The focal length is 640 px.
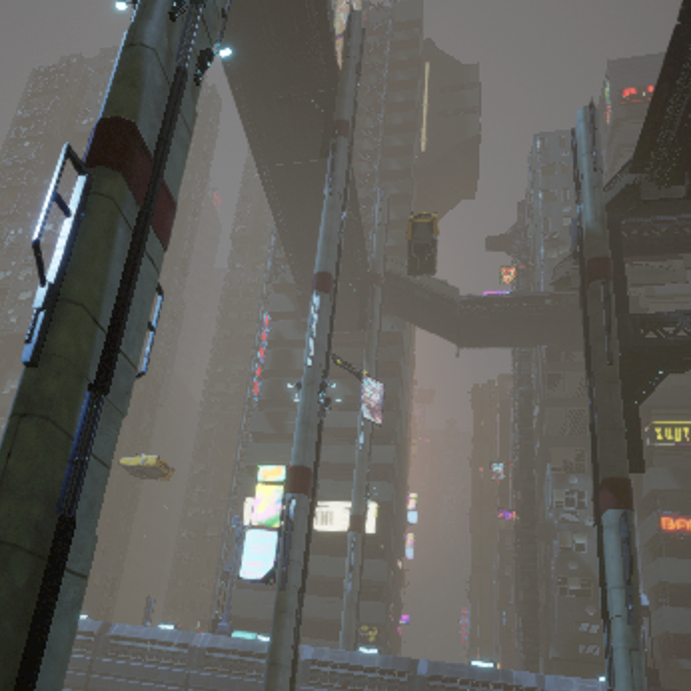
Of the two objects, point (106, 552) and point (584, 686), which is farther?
point (106, 552)

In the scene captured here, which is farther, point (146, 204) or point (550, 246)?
point (550, 246)

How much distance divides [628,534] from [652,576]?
26.0m

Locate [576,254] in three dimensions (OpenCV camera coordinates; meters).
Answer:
(9.98, -3.74, 31.63)

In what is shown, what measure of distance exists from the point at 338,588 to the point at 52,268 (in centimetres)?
4166

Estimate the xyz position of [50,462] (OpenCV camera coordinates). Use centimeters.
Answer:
(-402, 157, 807)

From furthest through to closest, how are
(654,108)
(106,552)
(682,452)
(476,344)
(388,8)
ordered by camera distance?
(388,8)
(106,552)
(476,344)
(682,452)
(654,108)

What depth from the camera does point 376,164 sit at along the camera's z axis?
6257 centimetres

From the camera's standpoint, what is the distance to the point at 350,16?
36528 millimetres

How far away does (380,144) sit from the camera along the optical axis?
63971 millimetres

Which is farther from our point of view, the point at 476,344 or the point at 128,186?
the point at 476,344

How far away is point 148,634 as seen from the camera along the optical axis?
111 feet

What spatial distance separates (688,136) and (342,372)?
115 feet

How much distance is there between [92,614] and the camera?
53919 millimetres

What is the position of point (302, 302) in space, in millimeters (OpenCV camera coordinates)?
(-3818, -3193, 52982)

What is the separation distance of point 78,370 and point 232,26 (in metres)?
29.7

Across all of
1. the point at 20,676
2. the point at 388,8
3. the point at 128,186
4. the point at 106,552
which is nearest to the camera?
the point at 20,676

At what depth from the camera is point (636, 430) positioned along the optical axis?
956 inches

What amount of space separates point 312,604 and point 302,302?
23706 mm

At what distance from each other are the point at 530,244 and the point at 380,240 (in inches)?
666

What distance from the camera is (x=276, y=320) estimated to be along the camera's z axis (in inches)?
2349

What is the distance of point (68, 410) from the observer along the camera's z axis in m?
8.58

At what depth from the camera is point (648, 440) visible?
1792 inches
